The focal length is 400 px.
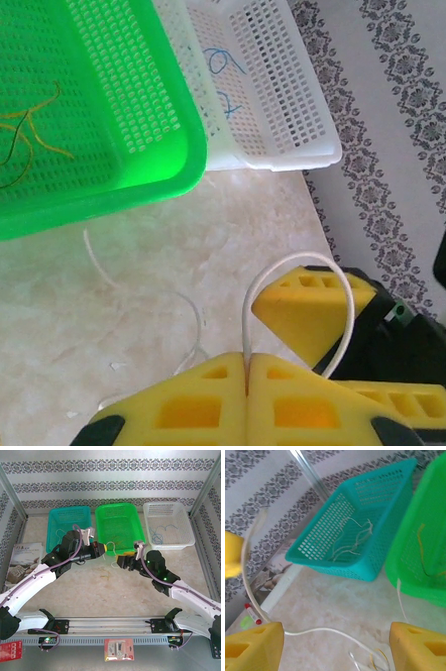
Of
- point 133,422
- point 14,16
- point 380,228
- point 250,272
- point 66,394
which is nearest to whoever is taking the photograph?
point 133,422

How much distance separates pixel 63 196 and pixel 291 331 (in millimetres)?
258

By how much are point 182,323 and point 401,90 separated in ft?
1.709

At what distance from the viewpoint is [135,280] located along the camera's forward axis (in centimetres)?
39.7

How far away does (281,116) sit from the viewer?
2.051 feet

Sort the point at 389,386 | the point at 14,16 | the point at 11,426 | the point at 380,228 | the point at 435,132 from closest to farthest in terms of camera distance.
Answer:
the point at 389,386
the point at 11,426
the point at 14,16
the point at 435,132
the point at 380,228

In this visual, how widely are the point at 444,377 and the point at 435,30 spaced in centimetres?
61.1

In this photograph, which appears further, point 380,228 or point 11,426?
point 380,228

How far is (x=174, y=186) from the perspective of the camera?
13.44 inches

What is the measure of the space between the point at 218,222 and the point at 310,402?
1.435 ft

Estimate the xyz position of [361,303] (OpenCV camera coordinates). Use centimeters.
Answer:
(7.1, 4.1, 20.0)

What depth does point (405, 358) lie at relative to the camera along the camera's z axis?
191 millimetres

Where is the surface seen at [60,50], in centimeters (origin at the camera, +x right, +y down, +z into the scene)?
(-16.7, -17.6, 41.6)

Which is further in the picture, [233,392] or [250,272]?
[250,272]

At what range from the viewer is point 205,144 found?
15.09 inches

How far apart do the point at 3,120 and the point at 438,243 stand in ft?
2.054

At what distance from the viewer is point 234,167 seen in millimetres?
471

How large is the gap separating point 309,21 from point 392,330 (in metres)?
0.688

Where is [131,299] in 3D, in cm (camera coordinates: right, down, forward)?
(-8.8, 7.4, 38.7)

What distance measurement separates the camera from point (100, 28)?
41.4 centimetres

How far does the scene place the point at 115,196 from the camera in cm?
29.7

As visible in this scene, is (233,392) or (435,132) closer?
(233,392)

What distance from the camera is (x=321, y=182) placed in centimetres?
75.9
